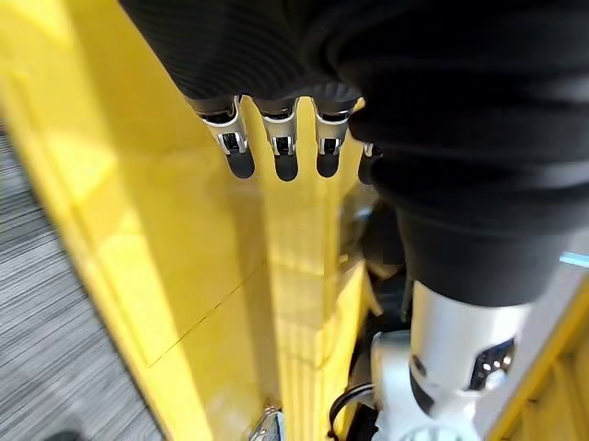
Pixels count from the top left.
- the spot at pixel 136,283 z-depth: 0.380 m.
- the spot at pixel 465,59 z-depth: 0.045 m.
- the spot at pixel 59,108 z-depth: 0.264 m.
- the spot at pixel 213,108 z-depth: 0.107 m.
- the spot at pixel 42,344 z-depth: 0.333 m.
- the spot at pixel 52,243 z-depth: 0.321 m.
